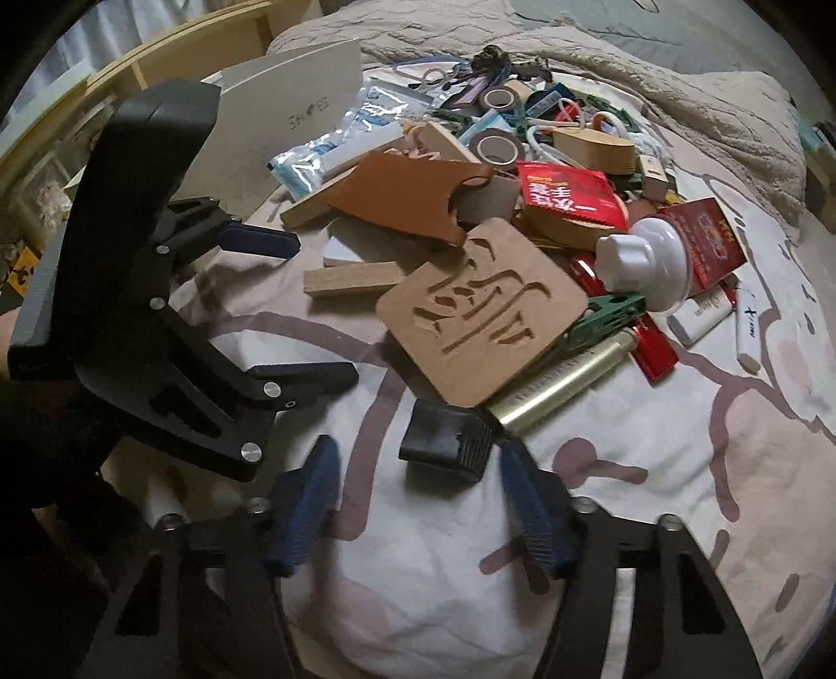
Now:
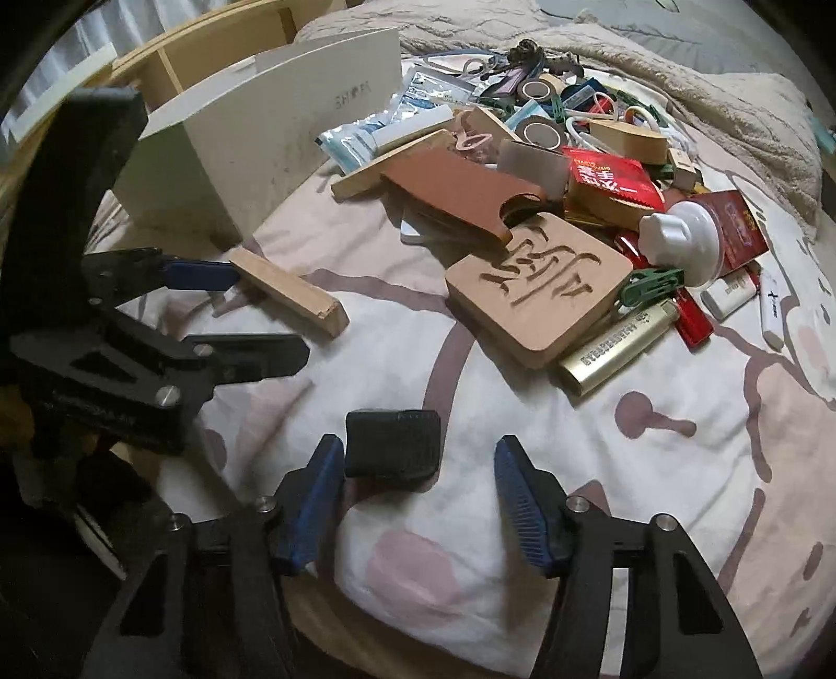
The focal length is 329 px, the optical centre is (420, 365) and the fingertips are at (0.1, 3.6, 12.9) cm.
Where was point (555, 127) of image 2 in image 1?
[512, 139]
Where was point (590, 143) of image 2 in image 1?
[551, 154]
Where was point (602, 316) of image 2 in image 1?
[545, 355]
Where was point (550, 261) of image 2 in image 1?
[492, 292]
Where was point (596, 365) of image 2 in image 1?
[528, 405]
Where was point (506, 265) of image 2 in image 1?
[442, 296]
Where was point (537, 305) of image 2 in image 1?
[471, 353]
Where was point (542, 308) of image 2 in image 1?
[476, 357]
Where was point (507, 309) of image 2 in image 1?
[438, 357]
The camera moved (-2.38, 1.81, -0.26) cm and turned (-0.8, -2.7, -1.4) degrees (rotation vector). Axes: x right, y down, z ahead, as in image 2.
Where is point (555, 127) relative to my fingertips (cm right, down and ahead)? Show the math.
In image 1: (512, 139)
Lens distortion: too large to triangulate
Estimated depth ≈ 18.4 cm
Right of the camera ≈ 10.2 cm
Down from the camera ≈ -18.1 cm
Offset = (right, down, depth) − fingertips = (10.2, -18.1, 18.4) − (0.1, 3.6, 12.9) = (10.1, -21.7, 5.5) cm
Between the fingers? no
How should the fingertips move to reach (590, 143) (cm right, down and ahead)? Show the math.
In image 1: (551, 154)
Lens distortion: too large to triangulate
Estimated depth ≈ 18.6 cm
Right of the camera ≈ 13.2 cm
Down from the camera ≈ -17.4 cm
Offset = (right, down, depth) − fingertips = (13.2, -17.4, 18.6) − (0.1, 3.6, 12.9) = (13.1, -21.0, 5.7) cm
Between the fingers? no
